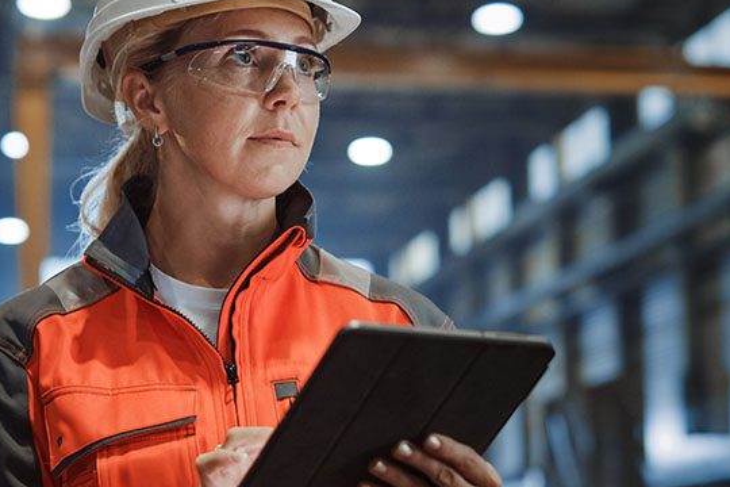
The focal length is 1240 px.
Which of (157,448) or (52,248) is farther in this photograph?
(52,248)

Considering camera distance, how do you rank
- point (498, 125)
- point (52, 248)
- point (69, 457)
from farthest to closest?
point (498, 125)
point (52, 248)
point (69, 457)

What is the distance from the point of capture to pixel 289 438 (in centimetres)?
128

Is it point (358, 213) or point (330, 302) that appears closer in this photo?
point (330, 302)

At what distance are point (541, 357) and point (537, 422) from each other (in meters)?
13.9

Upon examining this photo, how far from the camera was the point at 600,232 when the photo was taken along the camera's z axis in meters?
17.2

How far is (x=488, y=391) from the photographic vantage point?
1359 millimetres

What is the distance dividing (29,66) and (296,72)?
21.4 feet

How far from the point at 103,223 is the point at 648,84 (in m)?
8.07

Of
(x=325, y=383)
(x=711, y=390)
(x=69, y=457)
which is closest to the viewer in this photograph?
(x=325, y=383)

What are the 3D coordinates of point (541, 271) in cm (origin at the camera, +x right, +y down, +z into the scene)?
(269, 43, 1892)

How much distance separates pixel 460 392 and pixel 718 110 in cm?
1351

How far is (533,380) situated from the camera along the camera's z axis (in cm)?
140

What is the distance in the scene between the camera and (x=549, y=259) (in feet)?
61.1

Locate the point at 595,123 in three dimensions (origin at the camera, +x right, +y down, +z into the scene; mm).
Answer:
(3138, -1626, 16984)

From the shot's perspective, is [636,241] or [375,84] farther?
[636,241]

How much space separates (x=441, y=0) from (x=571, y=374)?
241 inches

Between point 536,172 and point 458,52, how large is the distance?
9.05 m

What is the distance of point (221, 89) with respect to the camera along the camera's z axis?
167 cm

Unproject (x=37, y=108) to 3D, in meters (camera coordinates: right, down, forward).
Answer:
(-2.09, -0.86, 7.89)

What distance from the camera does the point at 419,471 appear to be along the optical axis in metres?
1.37

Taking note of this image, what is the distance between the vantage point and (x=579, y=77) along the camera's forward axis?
9510mm

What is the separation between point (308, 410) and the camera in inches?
50.0
